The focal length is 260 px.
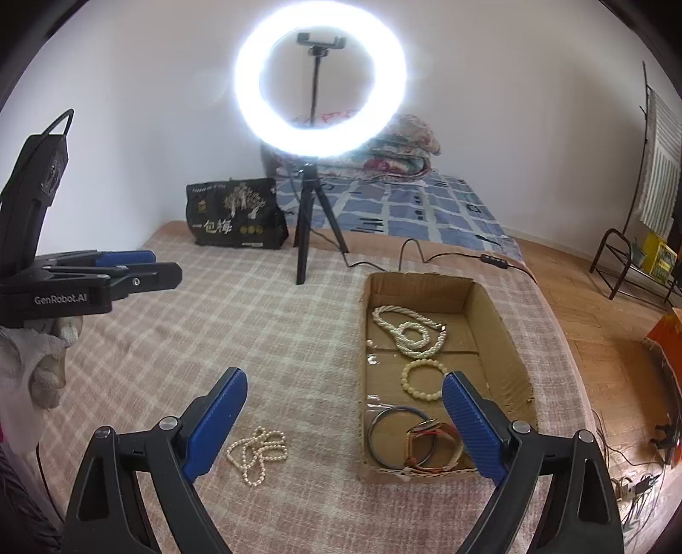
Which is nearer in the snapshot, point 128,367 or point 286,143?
point 128,367

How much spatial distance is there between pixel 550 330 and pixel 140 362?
63.9 cm

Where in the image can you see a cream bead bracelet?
(421,379)

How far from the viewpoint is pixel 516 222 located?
1.44 metres

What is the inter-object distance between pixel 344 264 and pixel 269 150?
90.5 cm

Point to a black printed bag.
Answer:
(234, 217)

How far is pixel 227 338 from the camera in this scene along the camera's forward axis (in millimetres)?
335

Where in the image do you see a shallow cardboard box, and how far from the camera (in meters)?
[499, 324], 0.283 meters

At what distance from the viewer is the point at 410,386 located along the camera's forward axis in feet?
0.92

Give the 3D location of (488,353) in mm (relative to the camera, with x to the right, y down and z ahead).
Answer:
(186, 73, 293)

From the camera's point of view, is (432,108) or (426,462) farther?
(432,108)

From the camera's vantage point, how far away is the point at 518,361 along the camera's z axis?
23.4 centimetres

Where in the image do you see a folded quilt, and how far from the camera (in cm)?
(400,148), 95.7 cm

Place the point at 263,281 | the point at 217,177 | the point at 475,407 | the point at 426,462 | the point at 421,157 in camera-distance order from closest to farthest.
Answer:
1. the point at 475,407
2. the point at 426,462
3. the point at 263,281
4. the point at 217,177
5. the point at 421,157

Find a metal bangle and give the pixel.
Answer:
(400, 433)

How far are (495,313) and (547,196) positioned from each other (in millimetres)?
1650

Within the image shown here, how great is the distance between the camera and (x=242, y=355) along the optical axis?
1.027 ft

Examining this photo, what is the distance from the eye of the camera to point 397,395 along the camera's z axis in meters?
0.27

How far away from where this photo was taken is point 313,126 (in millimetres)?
341

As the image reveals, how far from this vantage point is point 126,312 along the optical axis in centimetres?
35.6

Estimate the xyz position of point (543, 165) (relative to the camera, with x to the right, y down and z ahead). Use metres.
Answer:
(1.267, -0.829, 1.145)

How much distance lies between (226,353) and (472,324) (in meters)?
0.34

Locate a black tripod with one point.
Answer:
(307, 221)
